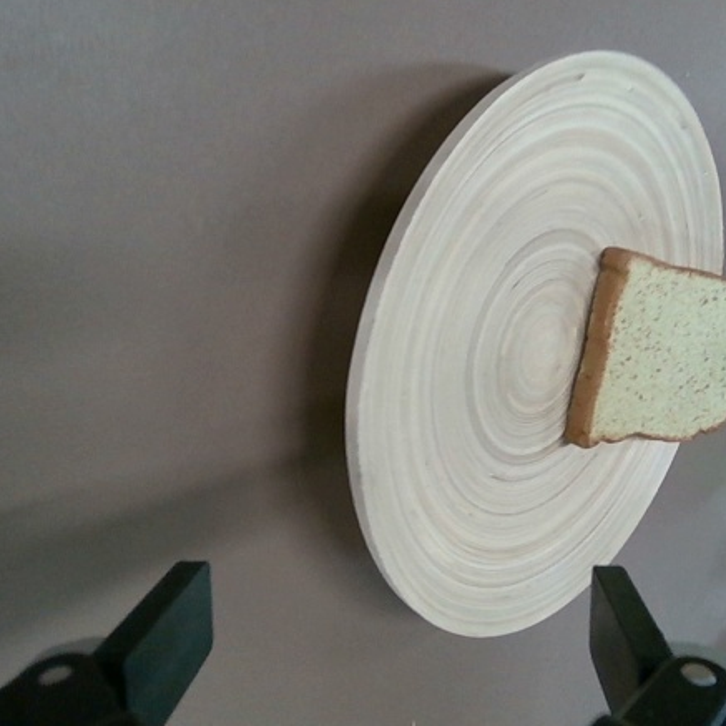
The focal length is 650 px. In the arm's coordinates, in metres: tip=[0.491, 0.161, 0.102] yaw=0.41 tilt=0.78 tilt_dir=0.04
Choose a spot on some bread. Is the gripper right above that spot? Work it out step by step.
Bread: pixel (663, 346)
Going straight down, the gripper lands at: (219, 434)
Offset right in the image ≈ 0.261 m
Offset up in the image ≈ -0.026 m, after correcting for the viewing angle (in raw pixels, the point is above the landing spot)
Image right, in the arm's axes = (cos(yaw), sin(yaw)) = (cos(0.41), sin(0.41)) = (0.917, 0.399)
Image up, in the arm's axes = (-sin(yaw), cos(yaw)) = (-0.399, 0.917)
Move = offset right × image right + offset up × image up = 0.261 × (0.917, 0.399) + (-0.026) × (-0.399, 0.917) = (0.250, 0.080) m
New position = tip + move = (0.491, 0.161) + (0.250, 0.080) = (0.741, 0.241) m
Distance to move = √(0.250² + 0.080²) = 0.262 m
Lined up (within 0.02 m)? 0.262 ≥ 0.02, so no
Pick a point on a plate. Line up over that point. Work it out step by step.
Plate: pixel (456, 477)
Going straight down, the gripper lands at: (219, 434)
Offset right in the image ≈ 0.105 m
Offset up in the image ≈ -0.058 m
Image right, in the arm's axes = (cos(yaw), sin(yaw)) = (cos(0.41), sin(0.41)) = (0.917, 0.399)
Image up, in the arm's axes = (-sin(yaw), cos(yaw)) = (-0.399, 0.917)
Move = offset right × image right + offset up × image up = 0.105 × (0.917, 0.399) + (-0.058) × (-0.399, 0.917) = (0.119, -0.011) m
New position = tip + move = (0.491, 0.161) + (0.119, -0.011) = (0.610, 0.150) m
Distance to move = √(0.119² + (-0.011)²) = 0.120 m
Lined up before the move (within 0.02 m)? 0.120 ≥ 0.02, so no
